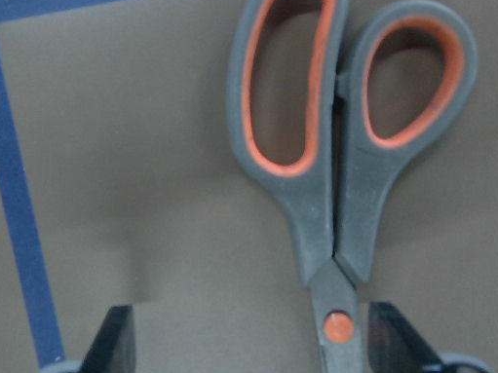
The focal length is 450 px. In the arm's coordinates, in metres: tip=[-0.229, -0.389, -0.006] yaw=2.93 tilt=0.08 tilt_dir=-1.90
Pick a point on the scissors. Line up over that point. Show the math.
Scissors: pixel (333, 244)
Where the gripper would land: (248, 319)
Gap right in the image: about 0.030 m
Gap up in the image: about 0.028 m
Image right, in the arm's axes = (cos(yaw), sin(yaw)) = (cos(2.93), sin(2.93)) = (-0.978, 0.210)
Image up, in the arm's axes = (-sin(yaw), cos(yaw)) = (-0.210, -0.978)
Move = gap right * image right + gap up * image up = 0.030 * (-0.978, 0.210) + 0.028 * (-0.210, -0.978) = (-0.035, -0.021) m
New position = tip + move = (-0.229, -0.389) + (-0.035, -0.021) = (-0.264, -0.410) m
Distance to move = sqrt((-0.035)^2 + (-0.021)^2) = 0.041 m
Lined up before the move (within 0.02 m)? 0.041 >= 0.02, so no
